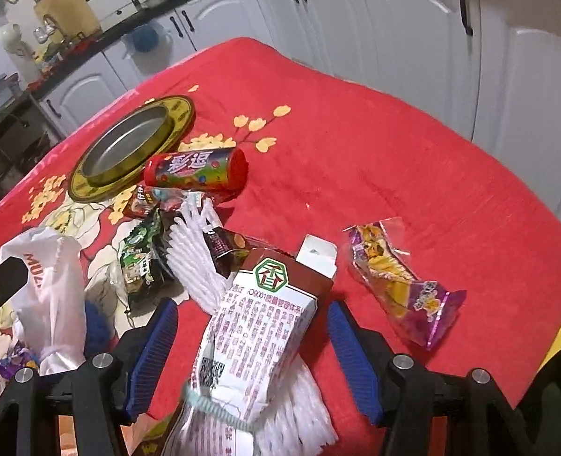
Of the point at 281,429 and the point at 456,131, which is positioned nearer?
the point at 281,429

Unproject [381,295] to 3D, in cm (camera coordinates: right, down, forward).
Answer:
(5.1, 3.3, 13.5)

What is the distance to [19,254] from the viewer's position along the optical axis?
0.13 m

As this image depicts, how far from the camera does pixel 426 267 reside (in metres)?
0.14

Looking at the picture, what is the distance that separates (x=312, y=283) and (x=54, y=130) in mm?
1595

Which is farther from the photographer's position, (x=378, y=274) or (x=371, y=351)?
(x=378, y=274)

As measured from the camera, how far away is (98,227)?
0.771 ft

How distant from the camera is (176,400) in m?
0.13

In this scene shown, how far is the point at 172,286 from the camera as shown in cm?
17.9

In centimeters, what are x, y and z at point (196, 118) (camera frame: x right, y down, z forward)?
(-9.4, -12.6, 30.2)

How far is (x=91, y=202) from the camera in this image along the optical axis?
10.31 inches

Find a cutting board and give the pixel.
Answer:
(67, 14)

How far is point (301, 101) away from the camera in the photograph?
262 millimetres

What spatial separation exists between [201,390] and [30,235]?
151 millimetres

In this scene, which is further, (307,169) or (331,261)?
(307,169)

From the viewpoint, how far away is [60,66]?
3.041 ft

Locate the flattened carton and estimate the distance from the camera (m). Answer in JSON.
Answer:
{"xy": [250, 346], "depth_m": 0.098}

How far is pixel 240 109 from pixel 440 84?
0.63 meters

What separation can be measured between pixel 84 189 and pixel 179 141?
0.451 ft
